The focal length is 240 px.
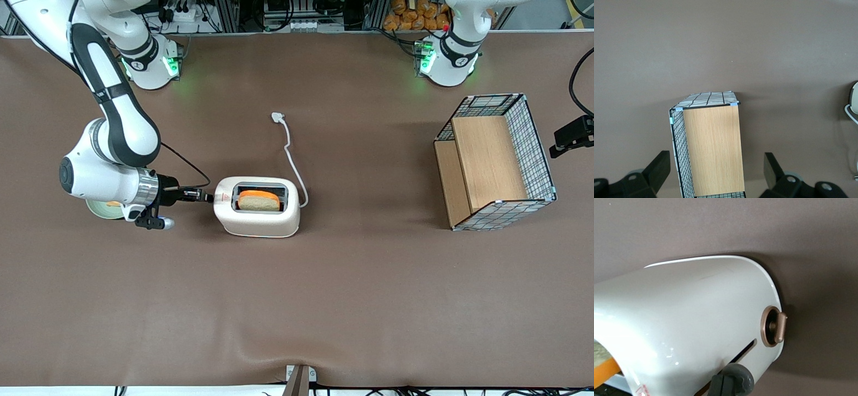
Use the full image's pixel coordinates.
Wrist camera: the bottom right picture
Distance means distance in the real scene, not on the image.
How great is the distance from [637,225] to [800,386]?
12.21 inches

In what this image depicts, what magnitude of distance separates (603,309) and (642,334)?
43mm

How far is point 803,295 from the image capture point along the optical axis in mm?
242

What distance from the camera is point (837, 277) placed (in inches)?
8.52

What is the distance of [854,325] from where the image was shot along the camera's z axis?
0.726 feet

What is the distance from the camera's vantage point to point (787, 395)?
0.984 ft

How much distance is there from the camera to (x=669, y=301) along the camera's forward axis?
169mm

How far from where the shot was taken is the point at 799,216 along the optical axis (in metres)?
0.219

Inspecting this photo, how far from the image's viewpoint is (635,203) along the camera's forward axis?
33.8 centimetres

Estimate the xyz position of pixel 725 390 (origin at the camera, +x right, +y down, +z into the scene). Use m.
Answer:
(0.000, 0.052, 0.132)

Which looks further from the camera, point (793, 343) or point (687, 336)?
point (793, 343)

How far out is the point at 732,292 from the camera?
0.658 feet

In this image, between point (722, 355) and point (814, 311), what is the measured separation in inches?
4.71

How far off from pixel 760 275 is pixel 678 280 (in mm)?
80

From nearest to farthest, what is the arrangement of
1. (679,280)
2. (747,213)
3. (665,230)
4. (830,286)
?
1. (679,280)
2. (830,286)
3. (747,213)
4. (665,230)

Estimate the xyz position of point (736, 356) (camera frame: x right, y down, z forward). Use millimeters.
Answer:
(8, 48, 190)

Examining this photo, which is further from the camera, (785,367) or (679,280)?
(785,367)
